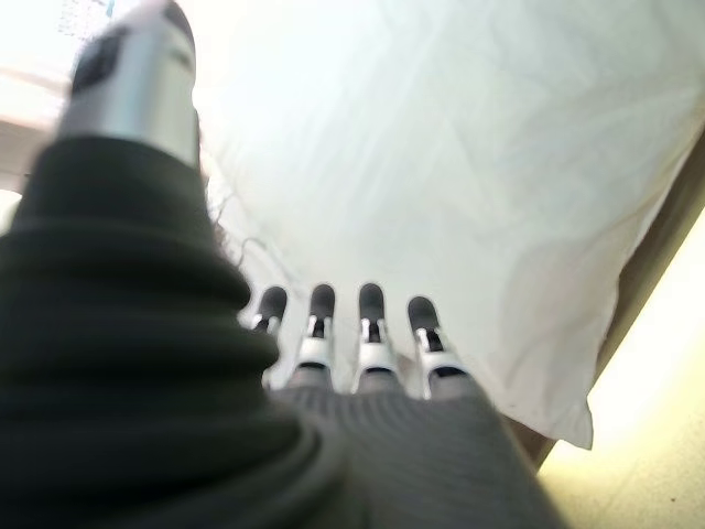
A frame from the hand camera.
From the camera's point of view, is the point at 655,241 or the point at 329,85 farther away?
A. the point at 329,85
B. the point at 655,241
A
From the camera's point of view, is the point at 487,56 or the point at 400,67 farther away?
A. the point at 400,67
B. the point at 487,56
A
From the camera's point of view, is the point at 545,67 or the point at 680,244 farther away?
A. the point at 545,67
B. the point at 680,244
B
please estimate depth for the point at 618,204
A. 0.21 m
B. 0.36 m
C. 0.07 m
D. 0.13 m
B
